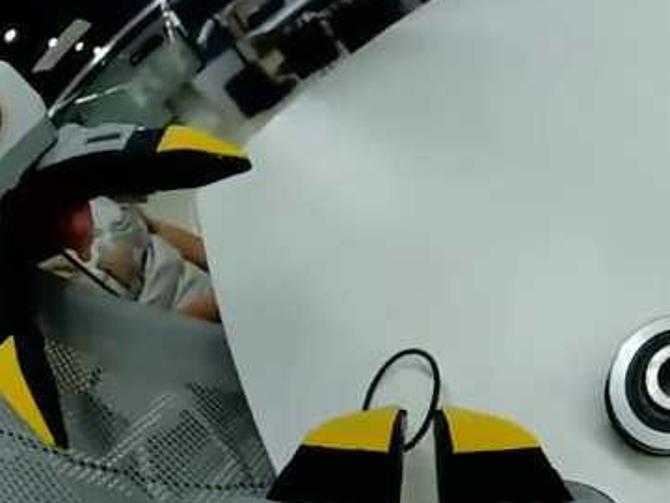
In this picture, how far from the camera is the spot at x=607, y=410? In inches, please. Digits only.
3.5
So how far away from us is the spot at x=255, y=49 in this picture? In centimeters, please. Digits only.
352.5
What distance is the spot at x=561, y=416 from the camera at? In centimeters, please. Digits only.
10.4
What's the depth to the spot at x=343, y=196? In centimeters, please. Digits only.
26.4
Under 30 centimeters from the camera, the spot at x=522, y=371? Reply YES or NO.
YES.
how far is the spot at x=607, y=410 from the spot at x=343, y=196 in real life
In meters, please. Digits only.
0.208
